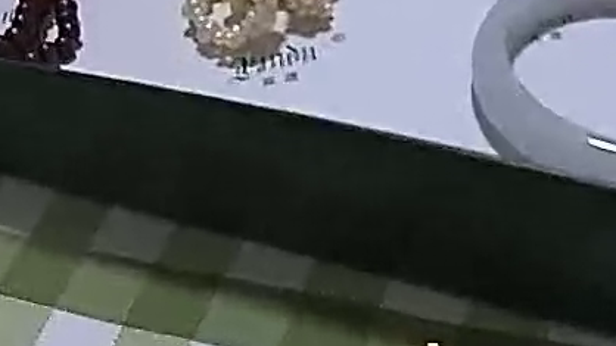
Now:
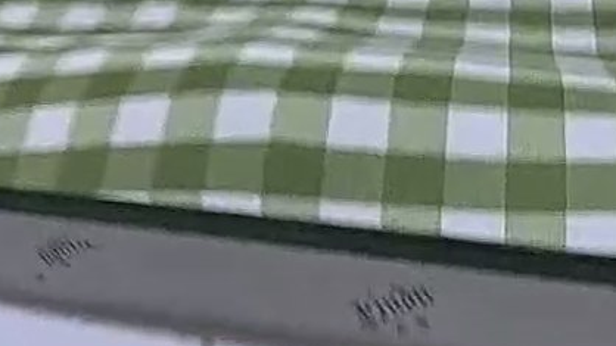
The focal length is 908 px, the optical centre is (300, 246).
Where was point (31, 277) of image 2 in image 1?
out of view
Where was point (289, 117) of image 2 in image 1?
out of view
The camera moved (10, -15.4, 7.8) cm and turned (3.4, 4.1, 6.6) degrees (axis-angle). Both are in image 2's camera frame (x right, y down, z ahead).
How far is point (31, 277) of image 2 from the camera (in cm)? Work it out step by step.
Match in image 1: out of view, so can't triangulate
Estimated depth ≈ 20.3 cm
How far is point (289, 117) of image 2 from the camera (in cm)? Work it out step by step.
Match in image 1: out of view, so can't triangulate
Estimated depth ≈ 22.3 cm
